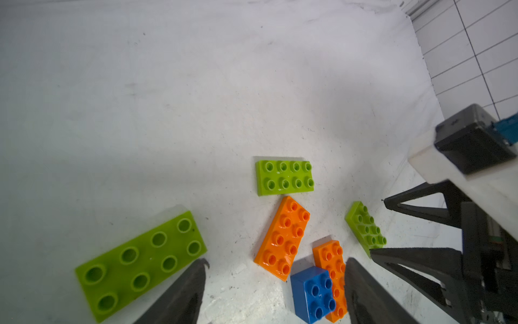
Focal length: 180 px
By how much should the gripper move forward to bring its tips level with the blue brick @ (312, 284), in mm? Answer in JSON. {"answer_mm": 31}
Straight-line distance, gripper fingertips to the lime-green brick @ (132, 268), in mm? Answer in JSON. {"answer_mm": 80}
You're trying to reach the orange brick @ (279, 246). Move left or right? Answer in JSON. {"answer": "right"}
